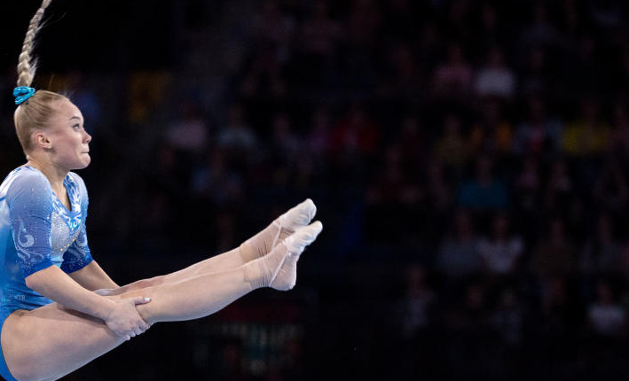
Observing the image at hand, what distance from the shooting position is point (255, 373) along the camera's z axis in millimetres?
17290

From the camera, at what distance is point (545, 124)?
806 inches

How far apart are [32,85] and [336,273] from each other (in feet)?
25.8

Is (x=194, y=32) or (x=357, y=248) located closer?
(x=357, y=248)

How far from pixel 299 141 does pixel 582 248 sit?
10.9 feet

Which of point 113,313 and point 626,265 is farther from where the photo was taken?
point 626,265

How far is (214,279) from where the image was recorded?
9588 mm

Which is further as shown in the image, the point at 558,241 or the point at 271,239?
the point at 558,241

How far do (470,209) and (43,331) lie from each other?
30.9 ft

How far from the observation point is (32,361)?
950cm

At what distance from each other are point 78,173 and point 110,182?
157cm

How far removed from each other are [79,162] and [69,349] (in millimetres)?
908

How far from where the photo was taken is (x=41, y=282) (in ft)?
30.3

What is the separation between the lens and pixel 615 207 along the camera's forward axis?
18.6 metres

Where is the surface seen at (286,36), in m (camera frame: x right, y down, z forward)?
(-0.28, -1.59, 21.78)

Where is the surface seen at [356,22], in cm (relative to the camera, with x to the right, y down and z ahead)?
(43, -172, 2167)

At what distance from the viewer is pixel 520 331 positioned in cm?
1649

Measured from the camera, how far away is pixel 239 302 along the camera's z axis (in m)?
17.5

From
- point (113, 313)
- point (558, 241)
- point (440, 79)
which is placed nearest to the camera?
point (113, 313)

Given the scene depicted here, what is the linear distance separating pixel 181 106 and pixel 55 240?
12402 mm

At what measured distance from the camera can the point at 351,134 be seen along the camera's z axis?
790 inches

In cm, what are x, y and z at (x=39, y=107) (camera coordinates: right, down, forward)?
(-127, -38, 976)

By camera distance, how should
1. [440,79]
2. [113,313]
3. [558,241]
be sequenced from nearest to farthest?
[113,313] → [558,241] → [440,79]
